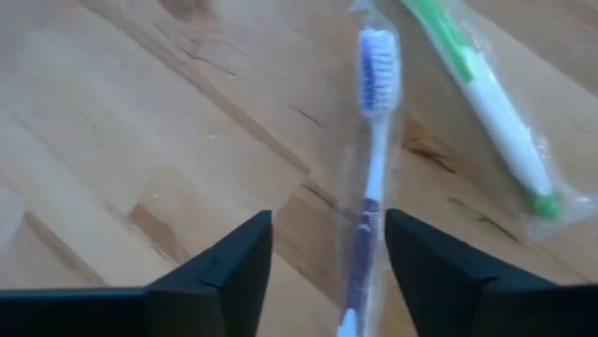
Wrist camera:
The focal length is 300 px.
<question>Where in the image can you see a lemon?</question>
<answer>Not in view</answer>
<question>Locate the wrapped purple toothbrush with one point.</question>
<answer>(375, 178)</answer>
